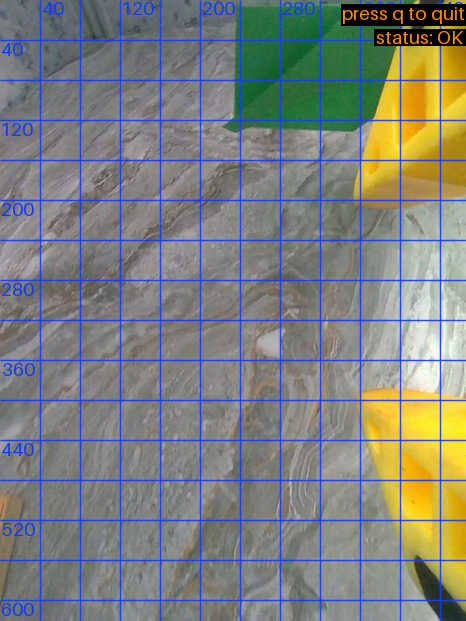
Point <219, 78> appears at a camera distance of 19.2 inches.
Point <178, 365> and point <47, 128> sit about 16.0 inches from each other.
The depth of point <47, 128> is 18.9 inches.
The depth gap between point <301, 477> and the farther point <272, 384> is 1.3 inches.
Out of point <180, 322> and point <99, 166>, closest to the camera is point <180, 322>.
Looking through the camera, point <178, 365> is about 9.7 inches away.
